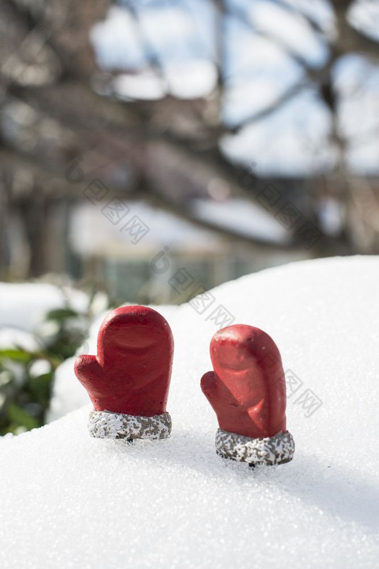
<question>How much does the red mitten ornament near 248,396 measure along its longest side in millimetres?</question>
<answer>57</answer>
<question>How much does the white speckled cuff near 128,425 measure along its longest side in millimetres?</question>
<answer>36</answer>
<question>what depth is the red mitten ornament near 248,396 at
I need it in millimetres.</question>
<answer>314</answer>
